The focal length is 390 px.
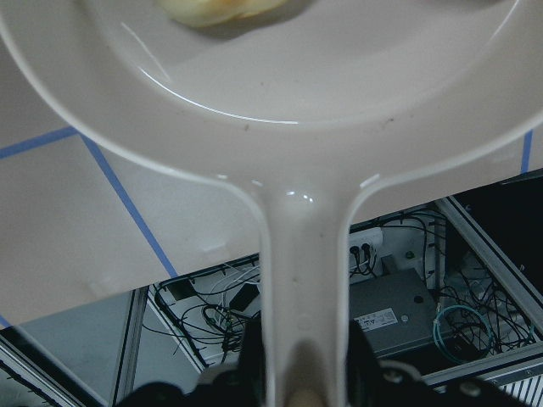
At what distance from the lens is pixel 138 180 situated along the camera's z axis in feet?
1.382

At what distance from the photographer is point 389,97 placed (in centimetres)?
19.1

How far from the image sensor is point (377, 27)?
18.5cm

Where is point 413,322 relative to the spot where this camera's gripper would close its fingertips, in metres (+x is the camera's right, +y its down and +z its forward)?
(0.473, 0.348, 1.193)

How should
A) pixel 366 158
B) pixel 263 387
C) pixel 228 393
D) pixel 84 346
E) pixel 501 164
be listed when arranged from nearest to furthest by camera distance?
pixel 228 393 < pixel 263 387 < pixel 366 158 < pixel 501 164 < pixel 84 346

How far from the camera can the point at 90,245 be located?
0.464 meters

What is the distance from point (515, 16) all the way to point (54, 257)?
500 mm

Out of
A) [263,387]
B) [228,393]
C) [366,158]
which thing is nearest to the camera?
[228,393]

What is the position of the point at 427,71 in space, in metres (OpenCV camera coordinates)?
(0.074, -0.064, 0.189)

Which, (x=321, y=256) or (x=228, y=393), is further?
(x=321, y=256)

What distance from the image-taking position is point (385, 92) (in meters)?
0.191

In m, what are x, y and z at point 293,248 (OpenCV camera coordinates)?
(0.007, 0.016, 0.142)

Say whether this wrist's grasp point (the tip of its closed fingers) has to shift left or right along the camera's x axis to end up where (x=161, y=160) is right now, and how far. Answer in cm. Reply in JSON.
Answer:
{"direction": "left", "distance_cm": 5.4}

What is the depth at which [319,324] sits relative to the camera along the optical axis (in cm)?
13.9

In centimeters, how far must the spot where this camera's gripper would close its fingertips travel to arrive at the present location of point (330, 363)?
2.5

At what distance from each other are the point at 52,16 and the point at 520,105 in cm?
19.1

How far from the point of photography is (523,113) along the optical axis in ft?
0.491

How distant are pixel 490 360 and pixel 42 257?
0.963 m

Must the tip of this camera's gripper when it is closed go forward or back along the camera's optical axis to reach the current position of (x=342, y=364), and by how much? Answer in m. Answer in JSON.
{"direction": "back", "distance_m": 0.024}

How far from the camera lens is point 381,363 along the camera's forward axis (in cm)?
12.2

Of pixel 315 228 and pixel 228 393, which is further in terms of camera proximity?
pixel 315 228

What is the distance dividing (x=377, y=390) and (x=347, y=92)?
135 millimetres

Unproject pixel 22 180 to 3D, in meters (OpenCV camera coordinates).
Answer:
(-0.256, -0.025, 0.402)

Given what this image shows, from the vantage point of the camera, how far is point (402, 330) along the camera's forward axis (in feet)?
4.399

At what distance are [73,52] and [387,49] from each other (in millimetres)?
141

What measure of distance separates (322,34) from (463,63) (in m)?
0.068
